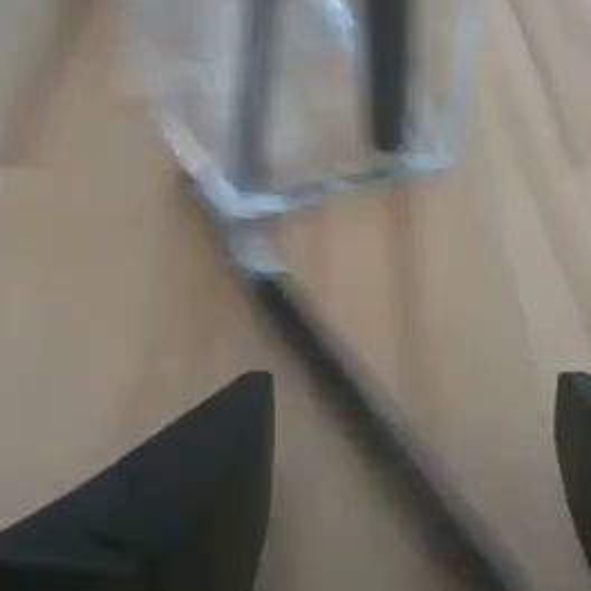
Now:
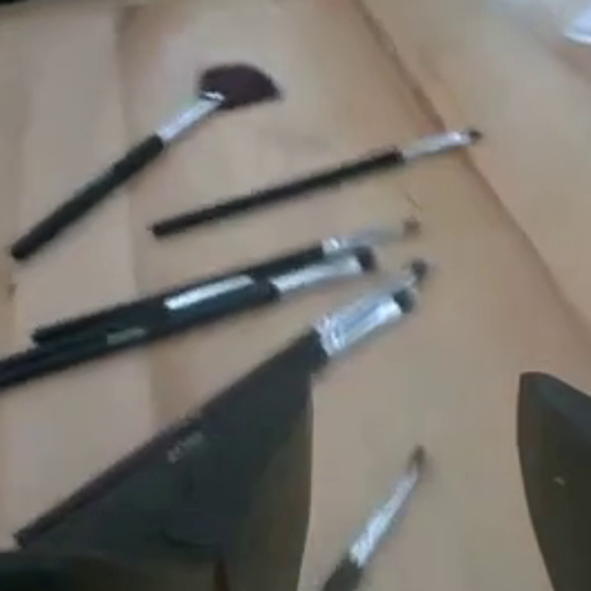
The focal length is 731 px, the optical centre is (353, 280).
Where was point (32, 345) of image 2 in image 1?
out of view
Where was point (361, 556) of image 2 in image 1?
out of view
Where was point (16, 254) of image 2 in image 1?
out of view
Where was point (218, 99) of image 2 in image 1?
out of view
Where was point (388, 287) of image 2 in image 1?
out of view
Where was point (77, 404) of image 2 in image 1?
out of view
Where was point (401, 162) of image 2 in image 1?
out of view
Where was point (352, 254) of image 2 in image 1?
out of view
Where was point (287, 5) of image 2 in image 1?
out of view
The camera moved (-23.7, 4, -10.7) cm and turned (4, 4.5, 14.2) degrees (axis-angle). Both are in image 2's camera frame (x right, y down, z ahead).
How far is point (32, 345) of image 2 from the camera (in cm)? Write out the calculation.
In image 1: out of view, so can't triangulate
Depth by eye ~ 24.7 cm
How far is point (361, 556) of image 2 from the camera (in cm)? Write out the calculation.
In image 1: out of view, so can't triangulate
Depth by eye ~ 18.4 cm
